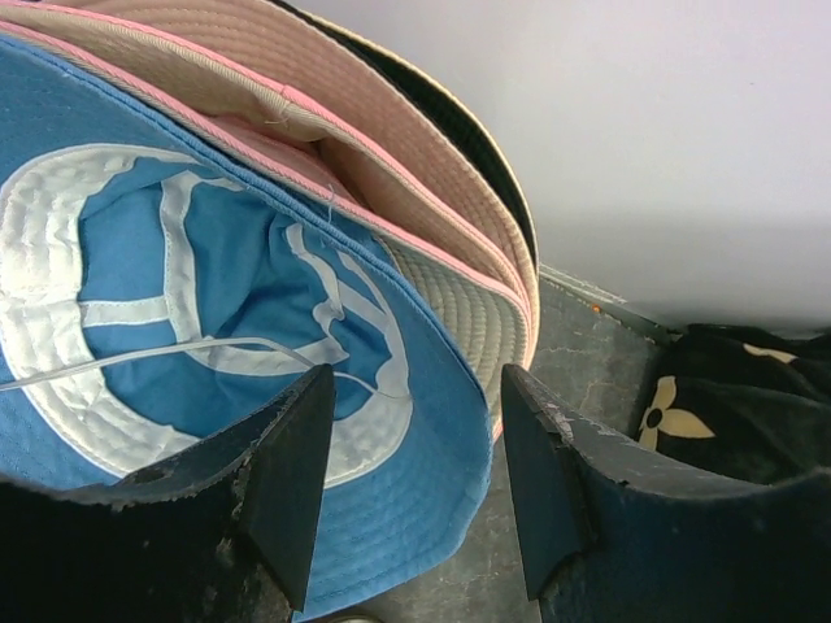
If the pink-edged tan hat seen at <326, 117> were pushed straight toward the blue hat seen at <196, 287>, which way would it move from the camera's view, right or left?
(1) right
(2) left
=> 2
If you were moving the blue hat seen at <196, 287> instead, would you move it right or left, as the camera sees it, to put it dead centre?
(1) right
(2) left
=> 1
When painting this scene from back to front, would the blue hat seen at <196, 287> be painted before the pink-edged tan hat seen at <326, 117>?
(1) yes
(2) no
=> 1
